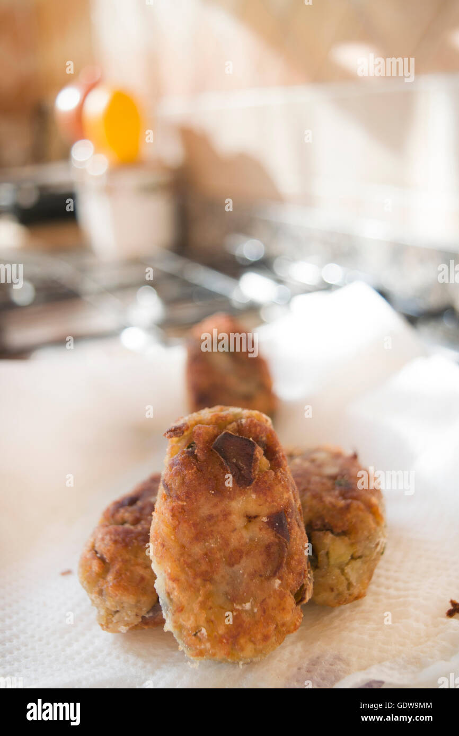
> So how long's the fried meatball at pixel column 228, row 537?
0.073 m end to end.
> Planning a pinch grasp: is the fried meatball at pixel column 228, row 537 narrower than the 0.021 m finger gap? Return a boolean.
false
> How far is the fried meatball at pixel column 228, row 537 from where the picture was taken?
I'd estimate 0.276 m.
